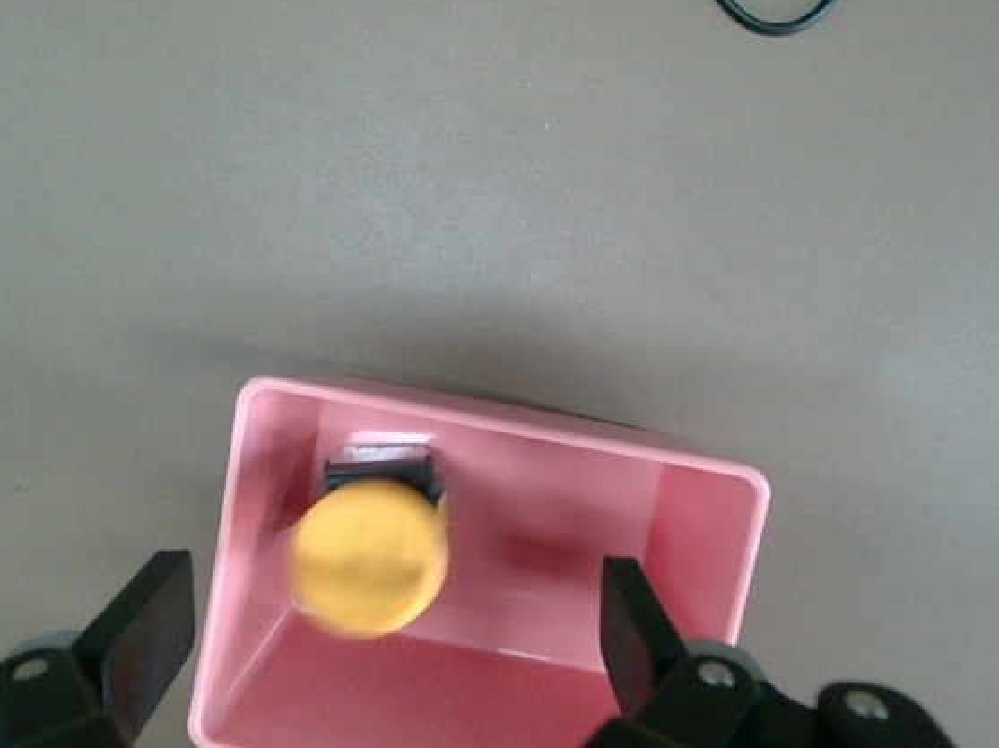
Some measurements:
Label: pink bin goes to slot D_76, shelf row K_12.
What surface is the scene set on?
It is set on a plain, smooth grey surface.
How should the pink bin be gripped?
Grip it by its rim and keep it level so nothing inside tips out.
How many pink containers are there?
One
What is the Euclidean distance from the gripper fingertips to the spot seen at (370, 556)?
1.9cm
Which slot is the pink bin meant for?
The pink bin is meant for slot D_76.
